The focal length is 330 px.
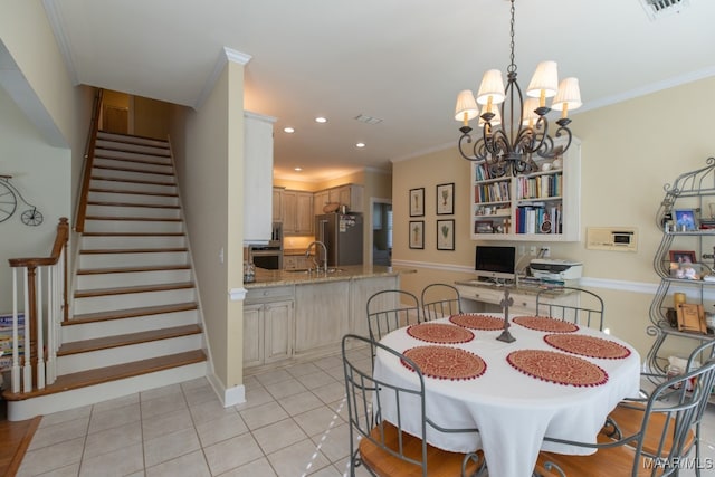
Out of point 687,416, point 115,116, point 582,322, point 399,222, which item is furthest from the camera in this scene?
point 115,116

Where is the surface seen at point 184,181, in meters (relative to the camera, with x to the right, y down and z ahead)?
(-2.29, -0.75, 4.32)

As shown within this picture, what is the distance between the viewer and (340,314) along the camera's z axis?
364cm

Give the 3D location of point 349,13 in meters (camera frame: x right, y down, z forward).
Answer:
(-0.05, -1.42, 2.06)

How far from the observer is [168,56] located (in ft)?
8.38

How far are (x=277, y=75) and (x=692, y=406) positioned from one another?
322cm

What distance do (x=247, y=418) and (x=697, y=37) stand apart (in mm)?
4190

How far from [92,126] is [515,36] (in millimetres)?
5325

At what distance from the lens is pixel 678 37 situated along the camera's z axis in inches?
90.2

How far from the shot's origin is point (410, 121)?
12.8 feet

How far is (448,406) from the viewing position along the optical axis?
126cm

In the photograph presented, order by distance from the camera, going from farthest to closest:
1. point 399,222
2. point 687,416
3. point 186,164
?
1. point 399,222
2. point 186,164
3. point 687,416

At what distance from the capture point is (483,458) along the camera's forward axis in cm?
133

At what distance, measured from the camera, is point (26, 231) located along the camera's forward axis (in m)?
2.84

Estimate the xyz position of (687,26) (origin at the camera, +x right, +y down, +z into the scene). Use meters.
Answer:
(2.20, -1.41, 2.17)

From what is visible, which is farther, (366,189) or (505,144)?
(366,189)

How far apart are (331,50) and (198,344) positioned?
9.53 feet

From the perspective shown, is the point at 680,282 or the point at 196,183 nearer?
the point at 680,282

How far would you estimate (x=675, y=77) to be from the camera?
281 centimetres

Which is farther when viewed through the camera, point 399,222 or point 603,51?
point 399,222

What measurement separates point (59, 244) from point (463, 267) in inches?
175

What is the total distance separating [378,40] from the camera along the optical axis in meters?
2.33

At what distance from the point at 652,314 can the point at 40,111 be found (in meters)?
5.16
